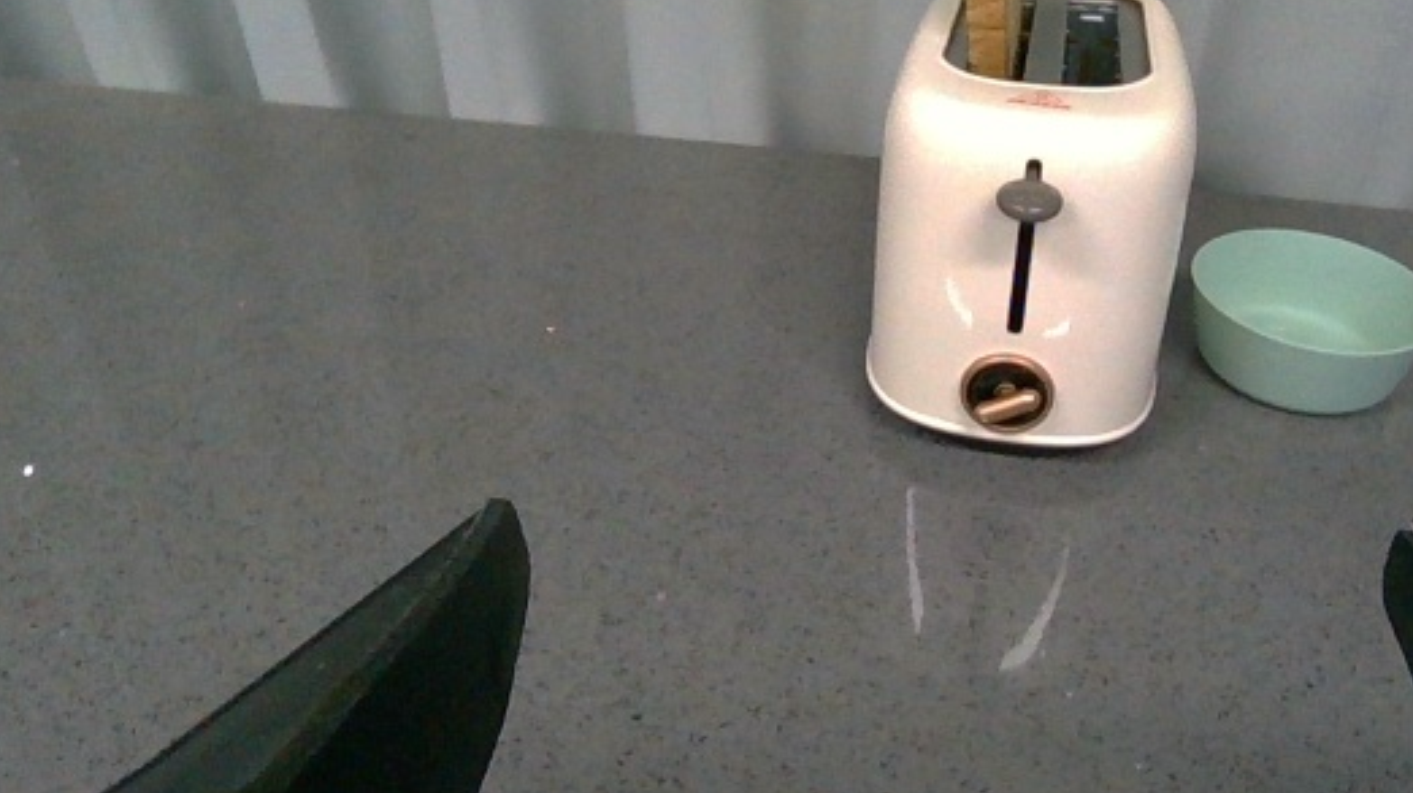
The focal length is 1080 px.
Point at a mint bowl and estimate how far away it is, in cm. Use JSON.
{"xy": [1314, 323], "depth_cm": 59.0}
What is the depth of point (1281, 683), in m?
0.386
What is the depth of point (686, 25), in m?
0.740
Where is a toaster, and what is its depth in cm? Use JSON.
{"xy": [1035, 188], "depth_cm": 39.1}
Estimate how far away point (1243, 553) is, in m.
0.442
